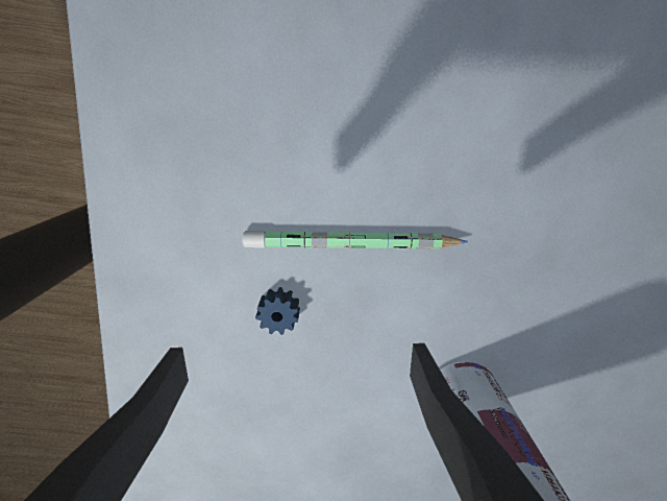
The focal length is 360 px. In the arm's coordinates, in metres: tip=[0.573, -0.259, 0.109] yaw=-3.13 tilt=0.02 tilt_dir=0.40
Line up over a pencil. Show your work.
Pencil: pixel (347, 240)
Where the gripper would land: (311, 259)
Offset right in the picture ≈ 0.023 m
Offset up in the picture ≈ 0.017 m
Picture right, in the arm's axes = (cos(yaw), sin(yaw)) = (cos(-3.13), sin(-3.13)) = (-1.000, -0.012)
Picture up, in the arm's axes = (-sin(yaw), cos(yaw)) = (0.012, -1.000)
Move = offset right × picture right + offset up × picture up = 0.023 × (-1.000, -0.012) + 0.017 × (0.012, -1.000) = (-0.023, -0.017) m
Goal = tip + move = (0.573, -0.259) + (-0.023, -0.017) = (0.550, -0.276) m
Length of the move = √((-0.023)² + (-0.017)²) = 0.029 m
Already lined up (within 0.02 m)? 0.029 ≥ 0.02, so no
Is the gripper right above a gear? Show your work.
Gear: pixel (280, 305)
Where the gripper would land: (311, 259)
Offset right in the picture ≈ -0.020 m
Offset up in the picture ≈ -0.027 m
Picture right, in the arm's axes = (cos(yaw), sin(yaw)) = (cos(-3.13), sin(-3.13)) = (-1.000, -0.012)
Picture up, in the arm's axes = (-sin(yaw), cos(yaw)) = (0.012, -1.000)
Move = offset right × picture right + offset up × picture up = -0.020 × (-1.000, -0.012) + (-0.027) × (0.012, -1.000) = (0.020, 0.027) m
Goal = tip + move = (0.573, -0.259) + (0.020, 0.027) = (0.593, -0.232) m
Length of the move = √(0.020² + 0.027²) = 0.034 m
Lined up (within 0.02 m)? 0.034 ≥ 0.02, so no
